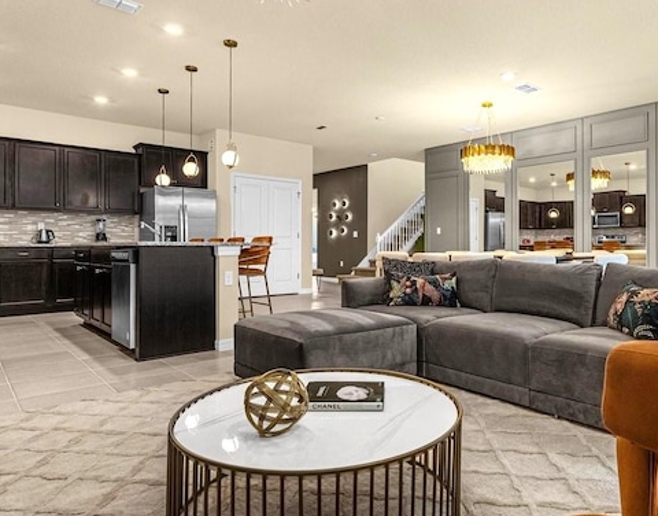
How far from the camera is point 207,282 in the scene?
418cm

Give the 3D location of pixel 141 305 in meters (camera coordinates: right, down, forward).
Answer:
(-1.46, 0.37, 3.80)

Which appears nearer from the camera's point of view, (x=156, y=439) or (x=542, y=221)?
(x=156, y=439)

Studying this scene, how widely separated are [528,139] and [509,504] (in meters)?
7.35

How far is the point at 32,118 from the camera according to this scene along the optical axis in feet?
21.9

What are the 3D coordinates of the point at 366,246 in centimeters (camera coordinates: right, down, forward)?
(85, -27, 1119)

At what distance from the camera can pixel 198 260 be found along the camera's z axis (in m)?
4.11

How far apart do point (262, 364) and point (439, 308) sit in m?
1.45

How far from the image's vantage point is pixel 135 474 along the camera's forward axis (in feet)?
6.49

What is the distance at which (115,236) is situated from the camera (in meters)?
7.38

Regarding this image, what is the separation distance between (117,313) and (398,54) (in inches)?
140

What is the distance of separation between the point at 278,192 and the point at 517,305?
19.4 ft

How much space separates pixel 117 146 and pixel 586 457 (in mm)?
7312

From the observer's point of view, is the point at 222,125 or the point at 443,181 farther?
the point at 443,181

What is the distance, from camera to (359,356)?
9.47ft

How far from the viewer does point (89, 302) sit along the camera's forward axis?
494 cm

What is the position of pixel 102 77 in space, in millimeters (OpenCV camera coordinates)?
(-2536, -2015, 5384)

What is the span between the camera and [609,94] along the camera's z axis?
20.1 ft

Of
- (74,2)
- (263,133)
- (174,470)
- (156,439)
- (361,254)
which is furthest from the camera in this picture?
(361,254)

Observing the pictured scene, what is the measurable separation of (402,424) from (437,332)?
170 centimetres

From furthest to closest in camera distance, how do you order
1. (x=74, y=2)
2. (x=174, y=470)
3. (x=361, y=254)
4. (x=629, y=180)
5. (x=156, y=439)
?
(x=361, y=254) → (x=629, y=180) → (x=74, y=2) → (x=156, y=439) → (x=174, y=470)

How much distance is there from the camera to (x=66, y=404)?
282 centimetres
